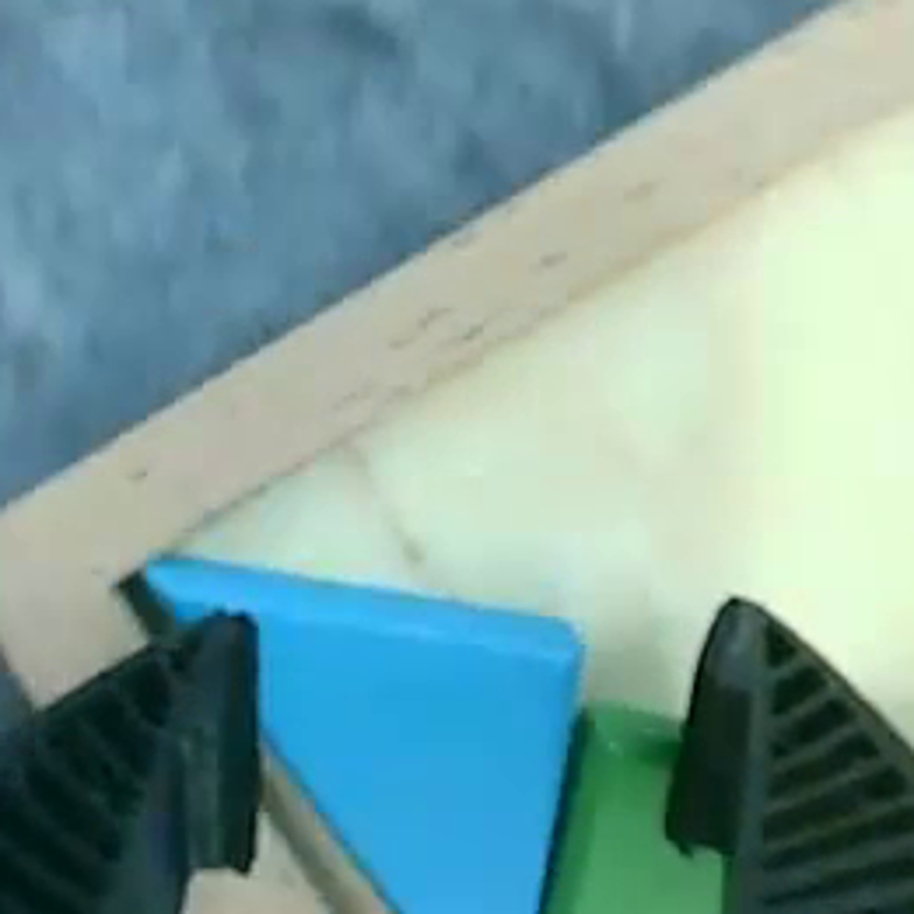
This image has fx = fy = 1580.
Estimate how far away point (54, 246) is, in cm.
12.8
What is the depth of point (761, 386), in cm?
12.7
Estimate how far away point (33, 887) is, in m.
0.09
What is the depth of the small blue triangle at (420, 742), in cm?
12.3
